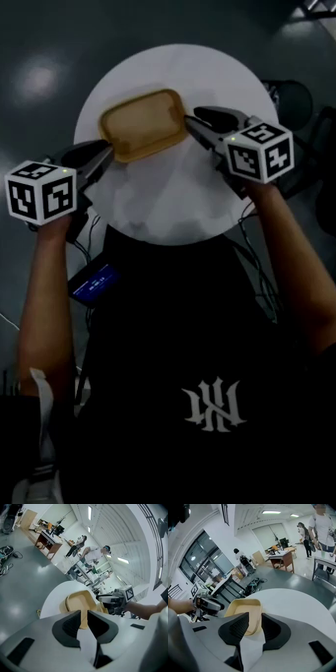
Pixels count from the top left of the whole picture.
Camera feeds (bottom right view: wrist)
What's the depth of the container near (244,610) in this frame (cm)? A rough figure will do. About 21 cm.
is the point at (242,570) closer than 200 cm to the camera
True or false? False.
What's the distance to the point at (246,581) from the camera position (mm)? About 2162 mm.
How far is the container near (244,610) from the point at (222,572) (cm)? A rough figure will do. About 371 cm.
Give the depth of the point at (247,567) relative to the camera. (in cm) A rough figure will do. About 219 cm.
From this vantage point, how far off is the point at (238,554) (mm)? About 1894 mm.
